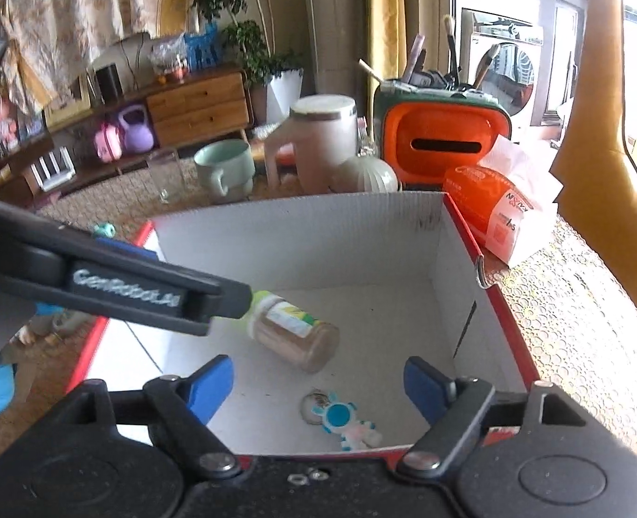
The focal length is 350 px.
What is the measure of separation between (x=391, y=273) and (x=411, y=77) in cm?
31.0

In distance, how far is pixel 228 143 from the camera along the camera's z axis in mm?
508

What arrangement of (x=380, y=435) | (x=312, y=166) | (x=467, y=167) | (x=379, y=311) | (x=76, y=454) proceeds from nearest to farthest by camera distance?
1. (x=76, y=454)
2. (x=380, y=435)
3. (x=379, y=311)
4. (x=467, y=167)
5. (x=312, y=166)

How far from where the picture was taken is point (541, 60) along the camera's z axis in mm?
1570

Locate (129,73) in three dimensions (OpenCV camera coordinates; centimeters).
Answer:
(-108.5, -108.7, 159.0)

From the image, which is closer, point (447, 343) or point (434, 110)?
point (447, 343)

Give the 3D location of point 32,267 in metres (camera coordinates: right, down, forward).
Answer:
(-0.077, 0.001, 0.070)

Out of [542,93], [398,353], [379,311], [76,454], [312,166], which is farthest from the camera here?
[542,93]

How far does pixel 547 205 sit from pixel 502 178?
2.47 inches

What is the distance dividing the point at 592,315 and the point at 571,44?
245.7 cm

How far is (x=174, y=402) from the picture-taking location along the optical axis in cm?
7.5

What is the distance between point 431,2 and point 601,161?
114.3 centimetres

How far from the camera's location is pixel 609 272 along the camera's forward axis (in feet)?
1.111

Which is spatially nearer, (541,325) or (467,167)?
(541,325)

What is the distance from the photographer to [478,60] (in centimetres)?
144.5

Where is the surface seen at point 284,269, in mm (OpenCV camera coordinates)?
(-34, 11, 340)

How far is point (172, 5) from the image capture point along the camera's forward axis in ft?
4.431

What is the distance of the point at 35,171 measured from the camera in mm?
1464

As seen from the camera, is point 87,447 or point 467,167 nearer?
point 87,447

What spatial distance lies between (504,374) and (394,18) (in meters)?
1.646

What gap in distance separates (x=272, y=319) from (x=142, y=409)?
0.199 meters

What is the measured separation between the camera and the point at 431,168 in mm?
452

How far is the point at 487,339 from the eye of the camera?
0.684 ft
